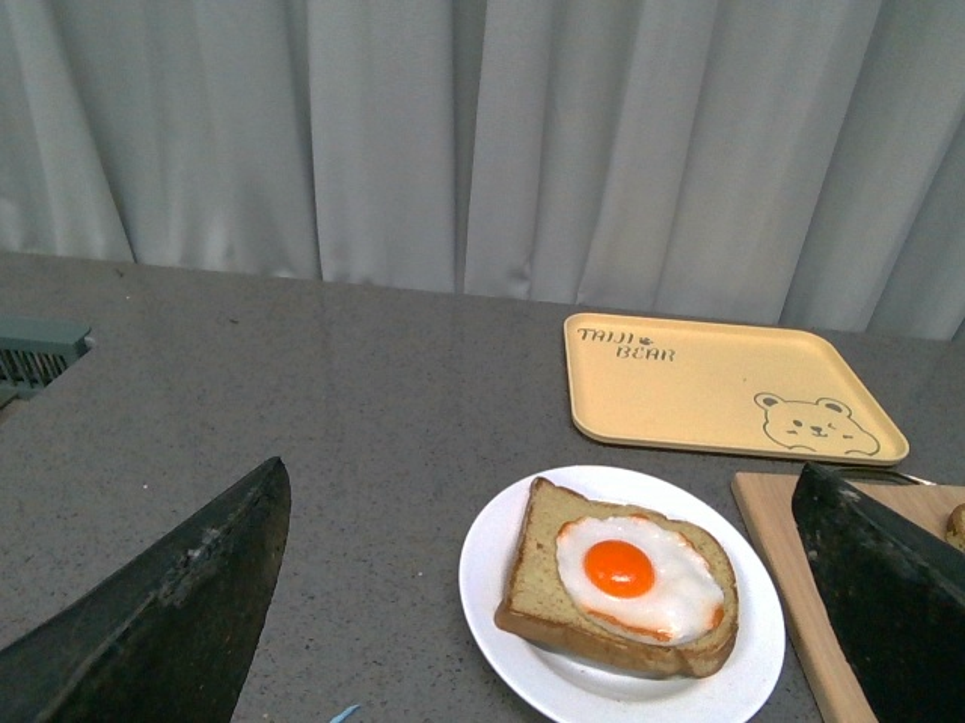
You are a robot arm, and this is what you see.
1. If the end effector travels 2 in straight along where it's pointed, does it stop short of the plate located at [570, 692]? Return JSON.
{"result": true}
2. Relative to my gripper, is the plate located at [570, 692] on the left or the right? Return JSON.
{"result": "right"}
